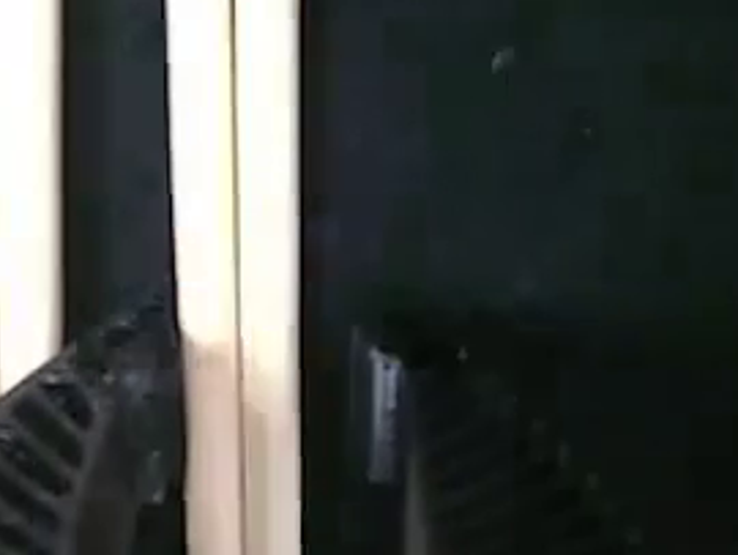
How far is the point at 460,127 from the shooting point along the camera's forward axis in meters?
0.124

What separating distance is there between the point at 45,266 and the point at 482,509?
51 mm

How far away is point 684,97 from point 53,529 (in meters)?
0.073

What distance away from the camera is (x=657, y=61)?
124mm

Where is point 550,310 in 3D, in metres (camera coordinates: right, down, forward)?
(0.019, 0.003, 0.130)

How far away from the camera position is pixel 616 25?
4.83 inches

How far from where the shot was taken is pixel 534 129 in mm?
125

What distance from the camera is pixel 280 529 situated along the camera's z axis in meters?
0.134

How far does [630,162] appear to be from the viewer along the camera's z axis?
0.126m

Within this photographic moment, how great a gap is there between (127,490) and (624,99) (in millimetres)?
61

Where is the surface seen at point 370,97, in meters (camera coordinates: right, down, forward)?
(0.000, -0.018, 0.123)

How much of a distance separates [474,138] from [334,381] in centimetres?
3.0

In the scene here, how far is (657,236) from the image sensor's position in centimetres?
12.8

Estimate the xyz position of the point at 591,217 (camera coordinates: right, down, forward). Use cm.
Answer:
(2.2, -0.6, 12.7)

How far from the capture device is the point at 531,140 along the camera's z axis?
125mm

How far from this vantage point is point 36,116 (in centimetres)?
11.9

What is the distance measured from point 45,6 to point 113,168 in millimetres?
18

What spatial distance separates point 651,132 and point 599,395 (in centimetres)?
2.8
